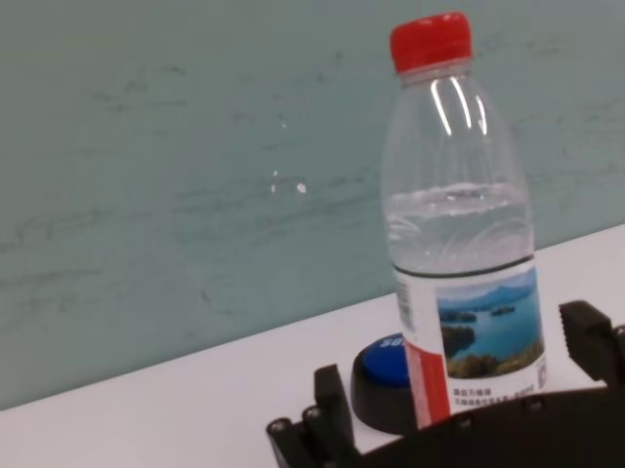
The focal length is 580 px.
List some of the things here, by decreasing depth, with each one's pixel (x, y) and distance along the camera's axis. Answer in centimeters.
- blue push button: [385, 362]; 36.5 cm
- clear plastic water bottle: [459, 226]; 23.2 cm

